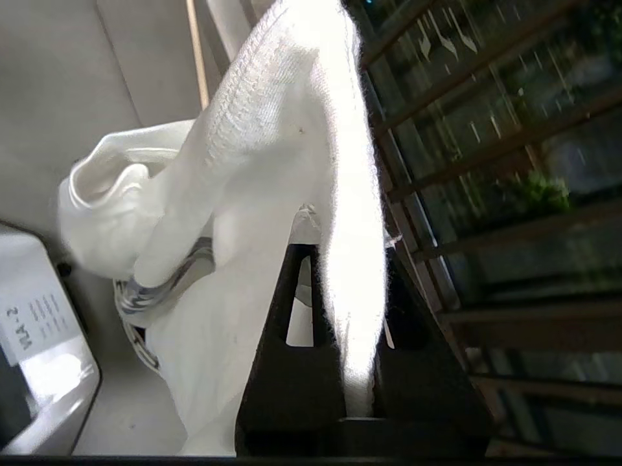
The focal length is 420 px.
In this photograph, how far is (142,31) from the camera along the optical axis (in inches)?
40.32

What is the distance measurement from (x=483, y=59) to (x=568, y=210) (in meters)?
0.255

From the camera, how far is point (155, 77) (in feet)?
3.308

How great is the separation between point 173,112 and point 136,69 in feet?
0.430

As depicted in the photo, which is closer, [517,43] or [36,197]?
[517,43]

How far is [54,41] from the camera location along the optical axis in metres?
0.926

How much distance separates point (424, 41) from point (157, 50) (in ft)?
2.182

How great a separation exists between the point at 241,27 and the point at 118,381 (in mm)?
817

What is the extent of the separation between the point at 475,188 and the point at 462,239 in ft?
0.309

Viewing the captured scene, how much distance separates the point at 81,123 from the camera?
0.909 metres

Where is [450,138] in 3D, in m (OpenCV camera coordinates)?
(0.238, -0.161, 0.725)

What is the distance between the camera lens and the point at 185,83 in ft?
3.412

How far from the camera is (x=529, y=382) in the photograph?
0.718 metres

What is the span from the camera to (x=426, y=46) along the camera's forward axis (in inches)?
28.00

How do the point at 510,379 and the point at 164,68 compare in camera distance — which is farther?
the point at 164,68

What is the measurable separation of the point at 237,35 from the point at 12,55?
488 mm

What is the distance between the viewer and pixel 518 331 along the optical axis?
2.300ft

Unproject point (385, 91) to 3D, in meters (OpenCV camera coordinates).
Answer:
(0.144, -0.276, 0.824)

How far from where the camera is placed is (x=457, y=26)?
2.169 feet

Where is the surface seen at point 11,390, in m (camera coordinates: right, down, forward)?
(-0.413, 0.217, 0.564)

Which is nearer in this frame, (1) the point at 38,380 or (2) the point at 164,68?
(1) the point at 38,380
